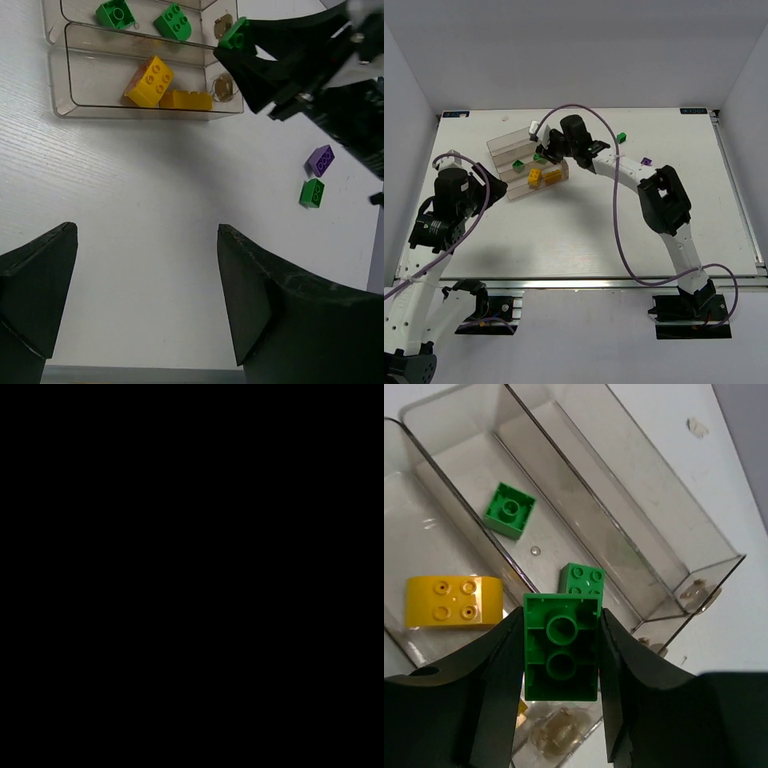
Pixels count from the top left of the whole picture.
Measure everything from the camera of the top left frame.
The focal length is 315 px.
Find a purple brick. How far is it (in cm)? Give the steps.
Location: (321, 158)
Edge pixels: (313, 153), (329, 166)
Size in pixels = √((329 − 313)² + (166 − 153)²) = 21 px
Physical size ≈ 4.0 cm
Distance from the camera = focal length × physical size / size in pixels = 315 × 4.0 / 21 = 60.0 cm
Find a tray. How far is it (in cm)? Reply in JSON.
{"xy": [60, 112], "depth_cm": 34.4}
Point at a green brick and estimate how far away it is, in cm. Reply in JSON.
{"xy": [313, 193], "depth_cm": 57.0}
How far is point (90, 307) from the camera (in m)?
0.371
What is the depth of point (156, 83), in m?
0.366
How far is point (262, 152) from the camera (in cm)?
52.6
